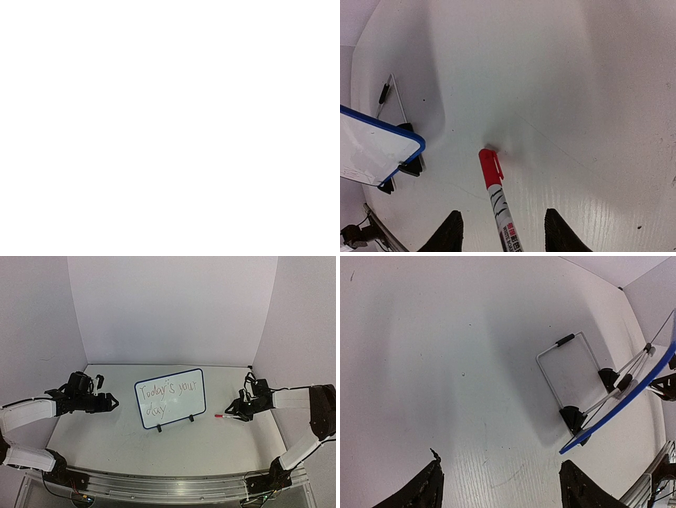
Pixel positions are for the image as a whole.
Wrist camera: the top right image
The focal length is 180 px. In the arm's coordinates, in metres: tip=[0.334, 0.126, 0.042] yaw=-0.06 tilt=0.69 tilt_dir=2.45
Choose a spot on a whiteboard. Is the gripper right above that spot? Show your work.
Whiteboard: pixel (366, 144)
Going straight down, the gripper lands at: (542, 187)
Offset right in the image ≈ -0.164 m
Offset up in the image ≈ 0.027 m
Image right, in the arm's axes = (cos(yaw), sin(yaw)) = (cos(-0.06), sin(-0.06)) = (0.998, -0.060)
Image up, in the arm's axes = (-sin(yaw), cos(yaw)) = (0.060, 0.998)
Move = offset right × image right + offset up × image up = -0.164 × (0.998, -0.060) + 0.027 × (0.060, 0.998) = (-0.162, 0.037) m
New position = tip + move = (0.334, 0.126) + (-0.162, 0.037) = (0.172, 0.163) m
Length of the move = √((-0.162)² + 0.037²) = 0.166 m
Lined up (within 0.02 m)? 0.166 ≥ 0.02, so no
